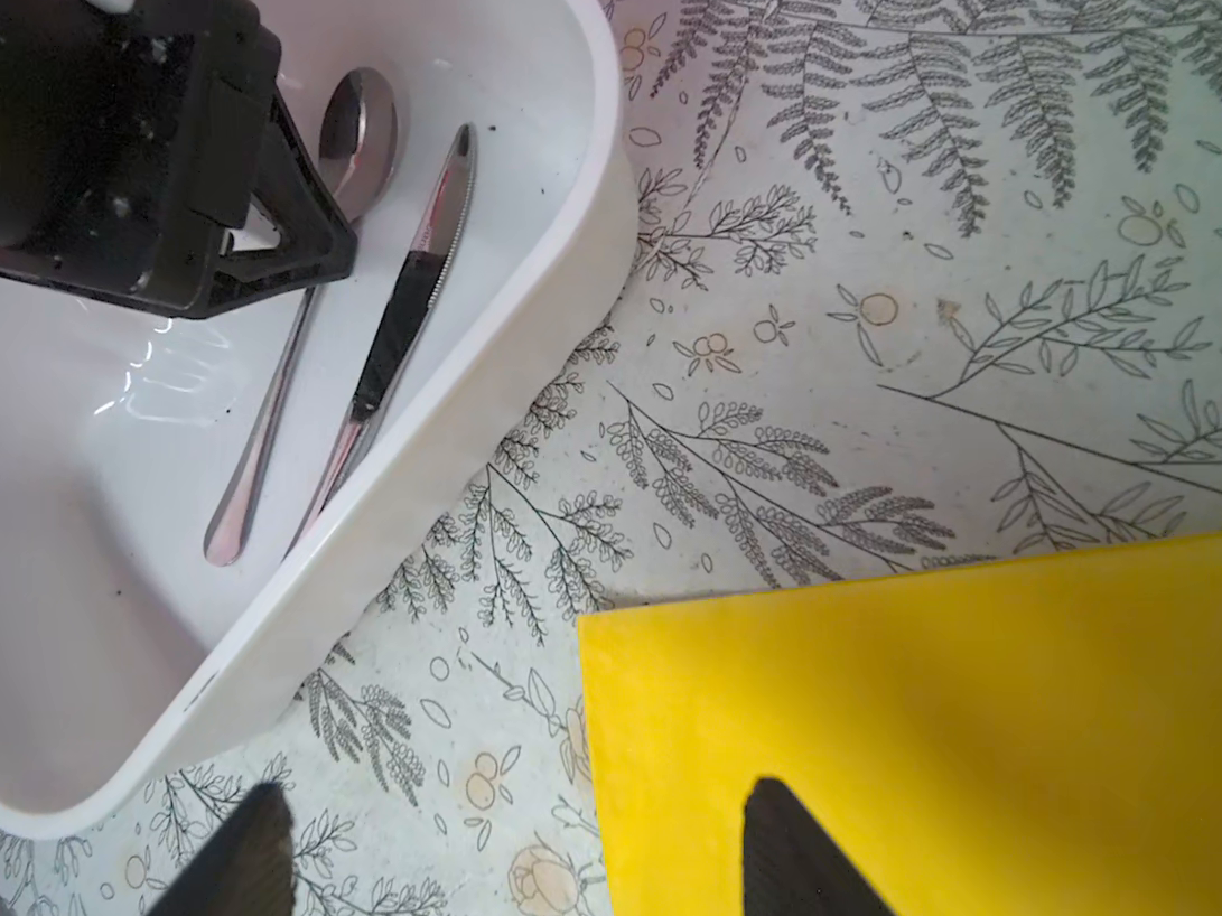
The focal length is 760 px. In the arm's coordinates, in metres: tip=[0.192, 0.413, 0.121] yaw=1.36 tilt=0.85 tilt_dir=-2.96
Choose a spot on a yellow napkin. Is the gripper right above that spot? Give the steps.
Yellow napkin: at (1140, 732)
Where the gripper would land: (678, 738)
Gap right in the picture ≈ 0.093 m
Gap up in the picture ≈ 0.004 m
Picture right, in the arm's axes = (cos(yaw), sin(yaw)) = (cos(1.36), sin(1.36)) = (0.209, 0.978)
Picture up, in the arm's axes = (-sin(yaw), cos(yaw)) = (-0.978, 0.209)
Move = gap right × picture right + gap up × picture up = 0.093 × (0.209, 0.978) + 0.004 × (-0.978, 0.209) = (0.016, 0.092) m
New position = tip + move = (0.192, 0.413) + (0.016, 0.092) = (0.208, 0.505) m
Length of the move = √(0.016² + 0.092²) = 0.093 m
Lined up (within 0.02 m)? 0.093 ≥ 0.02, so no
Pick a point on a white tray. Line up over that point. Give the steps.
White tray: at (59, 464)
Where the gripper would land: (678, 738)
Gap right in the picture ≈ -0.226 m
Gap up in the picture ≈ 0.082 m
Picture right, in the arm's axes = (cos(yaw), sin(yaw)) = (cos(1.36), sin(1.36)) = (0.209, 0.978)
Picture up, in the arm's axes = (-sin(yaw), cos(yaw)) = (-0.978, 0.209)
Move = gap right × picture right + gap up × picture up = -0.226 × (0.209, 0.978) + 0.082 × (-0.978, 0.209) = (-0.127, -0.204) m
New position = tip + move = (0.192, 0.413) + (-0.127, -0.204) = (0.065, 0.209) m
Length of the move = √((-0.127)² + (-0.204)²) = 0.240 m
Lined up before moving (within 0.02 m)? 0.240 ≥ 0.02, so no
